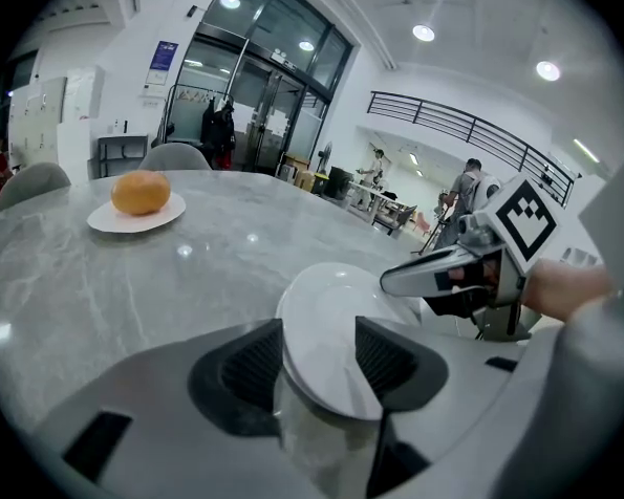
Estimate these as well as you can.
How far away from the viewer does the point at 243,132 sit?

259.5 cm.

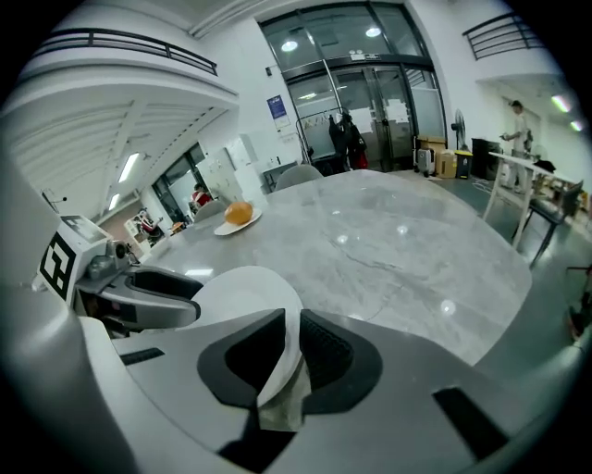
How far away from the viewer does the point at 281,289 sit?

12.9 cm.

